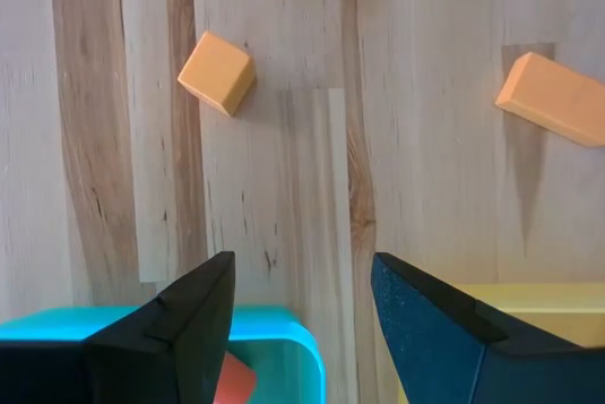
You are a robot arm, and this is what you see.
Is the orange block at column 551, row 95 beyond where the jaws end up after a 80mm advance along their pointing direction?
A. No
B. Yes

B

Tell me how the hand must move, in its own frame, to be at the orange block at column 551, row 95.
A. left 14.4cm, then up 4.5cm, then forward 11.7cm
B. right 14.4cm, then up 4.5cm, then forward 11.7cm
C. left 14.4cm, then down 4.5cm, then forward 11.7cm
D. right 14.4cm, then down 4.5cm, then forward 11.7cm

B

